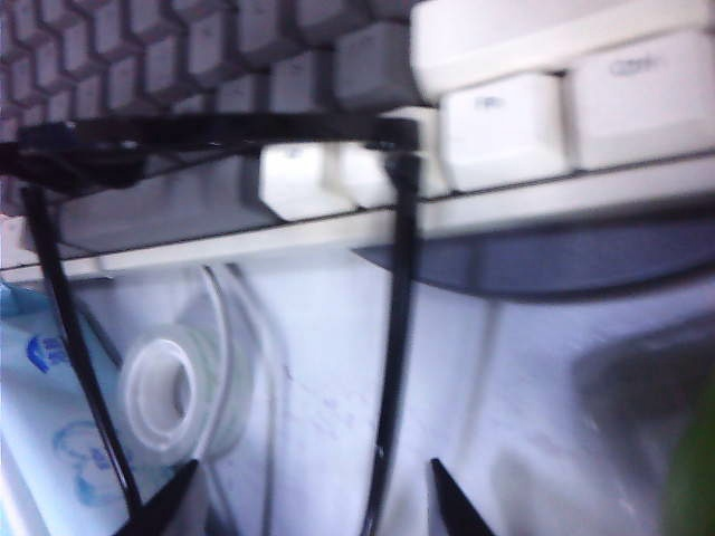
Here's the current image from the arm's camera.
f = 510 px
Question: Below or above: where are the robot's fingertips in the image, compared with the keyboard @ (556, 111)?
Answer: Below

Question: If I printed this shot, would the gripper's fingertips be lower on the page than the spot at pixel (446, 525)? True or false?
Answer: False

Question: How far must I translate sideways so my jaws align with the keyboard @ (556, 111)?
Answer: 4.2 cm right

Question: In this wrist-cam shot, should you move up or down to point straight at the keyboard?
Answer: Up

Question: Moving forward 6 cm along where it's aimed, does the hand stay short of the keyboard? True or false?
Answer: False

